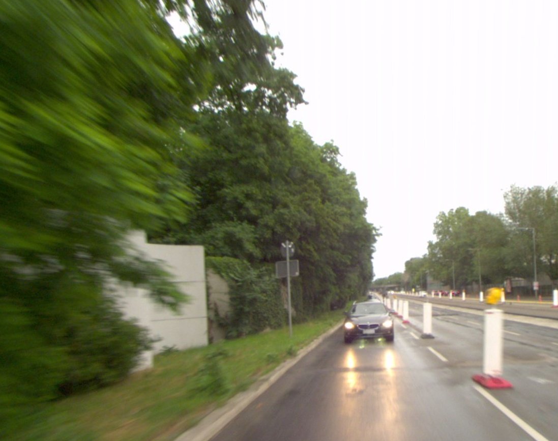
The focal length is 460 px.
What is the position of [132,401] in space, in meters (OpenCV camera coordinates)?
(-2.61, 3.33, 8.73)

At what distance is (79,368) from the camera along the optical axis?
997 centimetres

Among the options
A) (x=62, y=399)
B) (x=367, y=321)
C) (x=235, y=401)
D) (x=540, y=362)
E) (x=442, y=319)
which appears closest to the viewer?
(x=235, y=401)

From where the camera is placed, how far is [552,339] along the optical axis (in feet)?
44.6

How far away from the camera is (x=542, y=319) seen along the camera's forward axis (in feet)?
71.1

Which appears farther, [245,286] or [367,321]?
[245,286]

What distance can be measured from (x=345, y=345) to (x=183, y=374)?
6506mm

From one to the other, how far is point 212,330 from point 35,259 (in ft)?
51.5

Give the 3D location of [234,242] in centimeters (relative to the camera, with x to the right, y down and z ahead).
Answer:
(-193, 119, 2359)

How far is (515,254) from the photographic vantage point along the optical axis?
209 feet

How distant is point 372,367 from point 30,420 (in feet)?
21.9

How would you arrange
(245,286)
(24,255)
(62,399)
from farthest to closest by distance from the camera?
(245,286) > (62,399) > (24,255)

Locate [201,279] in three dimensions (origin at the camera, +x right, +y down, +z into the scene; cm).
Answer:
(-305, 254, 2019)

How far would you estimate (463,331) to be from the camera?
18197 millimetres

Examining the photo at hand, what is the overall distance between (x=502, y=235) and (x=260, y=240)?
61.9 m

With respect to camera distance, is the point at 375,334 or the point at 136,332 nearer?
the point at 136,332

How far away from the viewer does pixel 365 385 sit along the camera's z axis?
832 centimetres

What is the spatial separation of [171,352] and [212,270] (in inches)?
159

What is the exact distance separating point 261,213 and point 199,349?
28.5ft

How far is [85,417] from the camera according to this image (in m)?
7.78

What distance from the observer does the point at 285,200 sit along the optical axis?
26.6 m

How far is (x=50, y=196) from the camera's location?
14.0 feet

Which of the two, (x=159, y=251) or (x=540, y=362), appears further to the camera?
(x=159, y=251)
